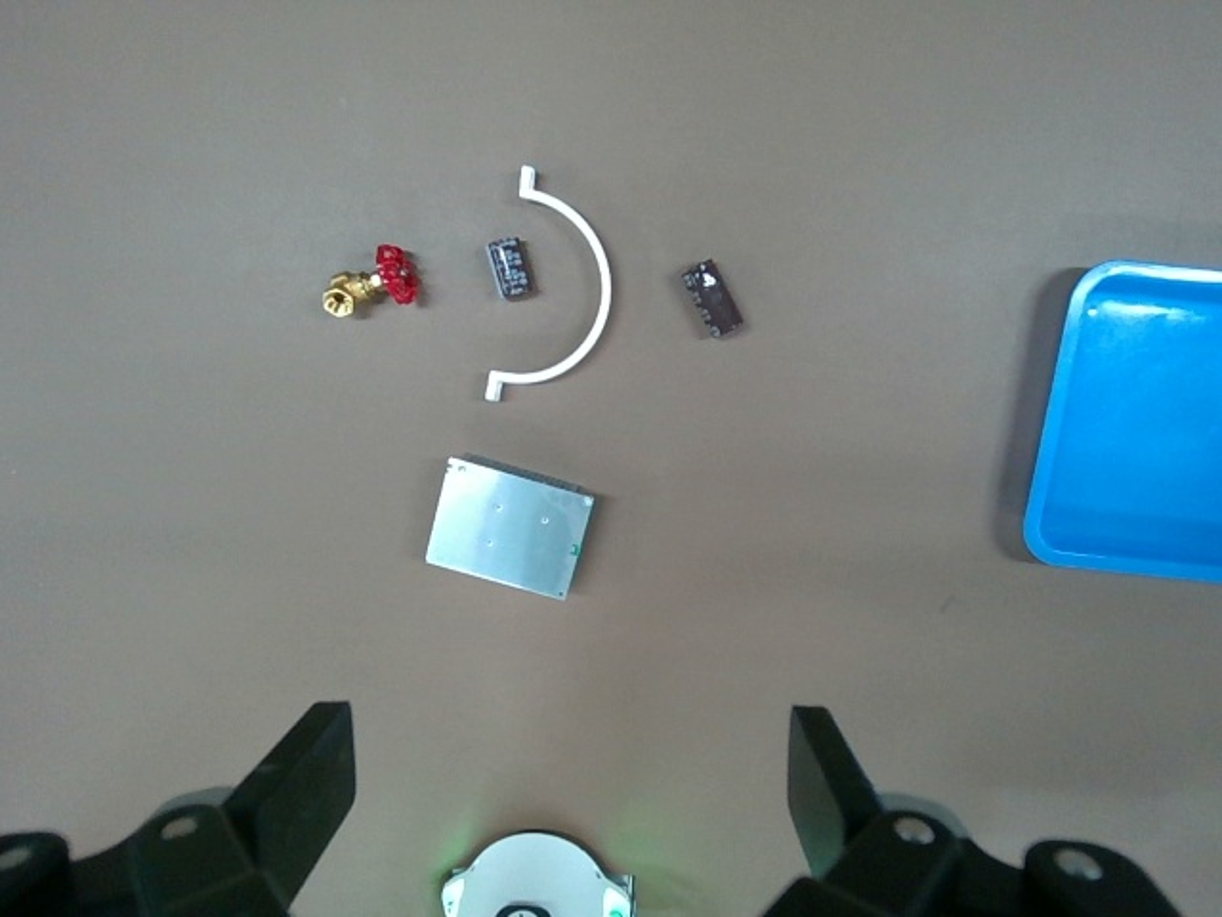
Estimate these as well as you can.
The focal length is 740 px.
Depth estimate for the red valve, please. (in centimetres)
about 60.8cm
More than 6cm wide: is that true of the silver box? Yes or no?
yes
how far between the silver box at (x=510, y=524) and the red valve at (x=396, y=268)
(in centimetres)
about 23.5cm
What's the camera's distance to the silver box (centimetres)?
about 65.0cm
